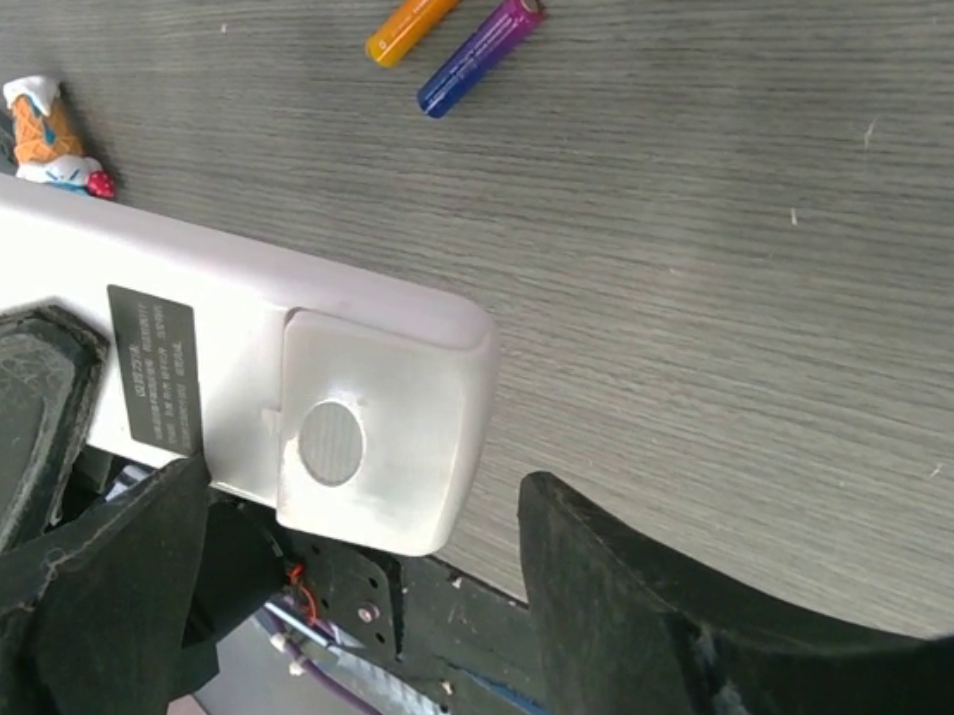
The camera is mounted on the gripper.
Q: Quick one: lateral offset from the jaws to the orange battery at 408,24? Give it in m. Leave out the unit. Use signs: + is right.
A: 0.012
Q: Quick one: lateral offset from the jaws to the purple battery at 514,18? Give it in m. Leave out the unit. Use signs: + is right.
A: 0.038
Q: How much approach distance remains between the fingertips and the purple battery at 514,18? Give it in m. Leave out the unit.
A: 0.112
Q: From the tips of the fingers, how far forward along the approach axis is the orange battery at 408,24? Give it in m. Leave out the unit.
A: 0.131
